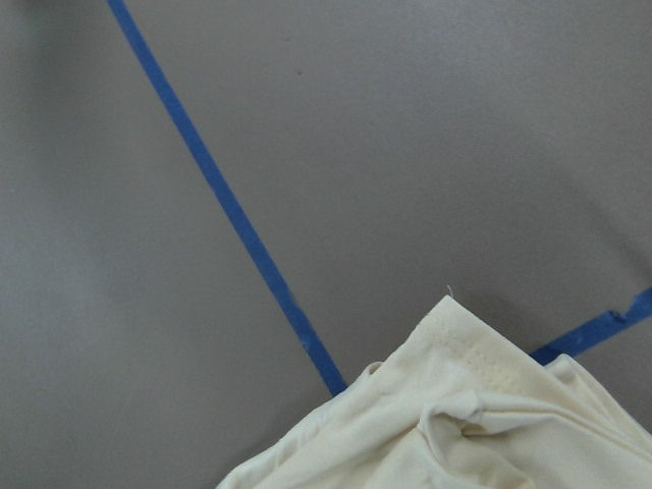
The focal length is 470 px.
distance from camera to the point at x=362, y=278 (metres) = 0.241
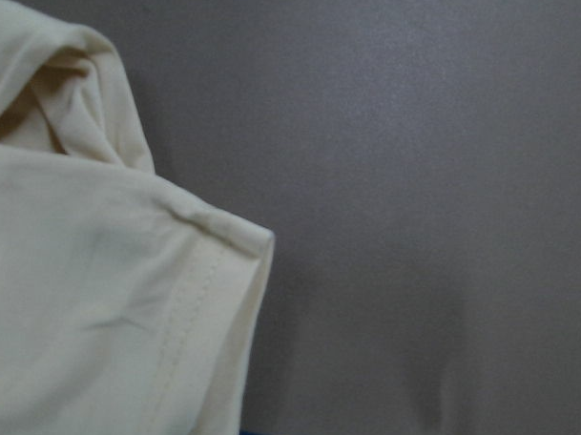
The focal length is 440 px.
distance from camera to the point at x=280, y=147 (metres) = 0.164
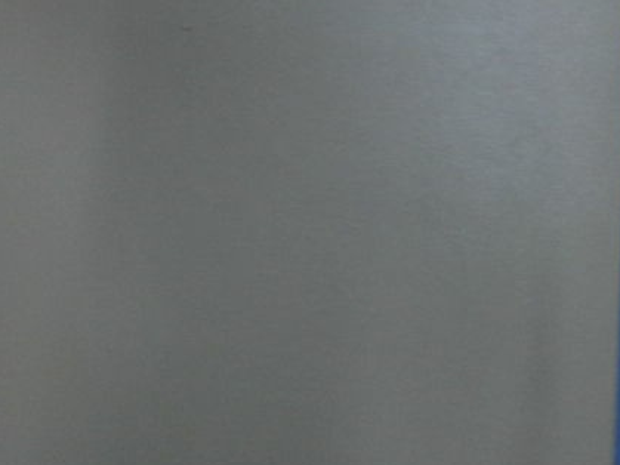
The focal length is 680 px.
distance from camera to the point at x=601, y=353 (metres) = 0.285
